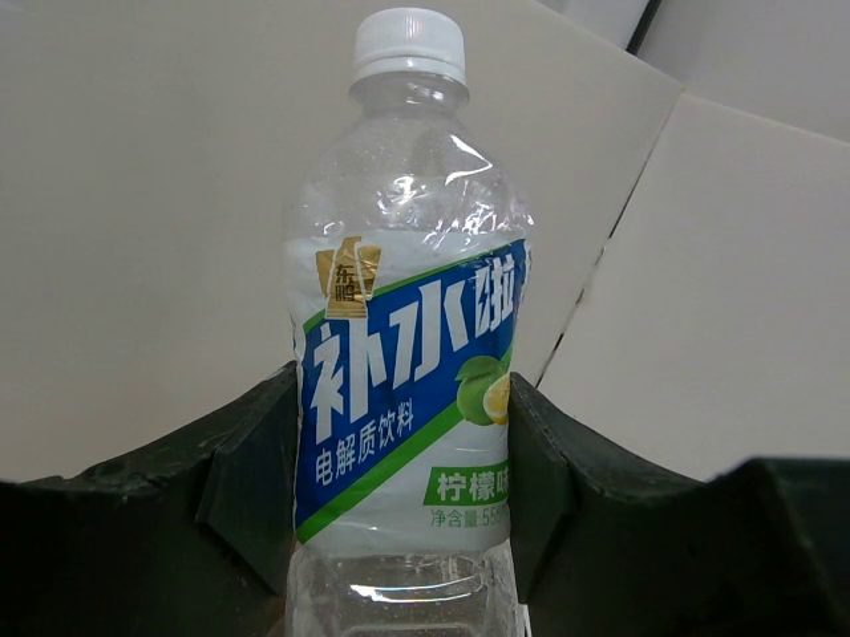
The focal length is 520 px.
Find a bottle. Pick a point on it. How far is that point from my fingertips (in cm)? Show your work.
Where the fingertips would meet: at (403, 381), depth ~ 14.9 cm
Bottle: at (405, 248), depth ~ 11.3 cm
Ahead = object depth - fingertip depth = 11.3 - 14.9 = -3.6 cm
Right of the fingertips ~ 0.2 cm
Down from the fingertips ~ -3.3 cm
Total distance = sqrt(ahead**2 + right**2 + down**2) = sqrt((-3.6)**2 + 0.2**2 + (-3.3)**2) = 4.9 cm
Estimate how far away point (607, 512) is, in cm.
6.0
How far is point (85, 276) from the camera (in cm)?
24.4
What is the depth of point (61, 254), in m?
0.232
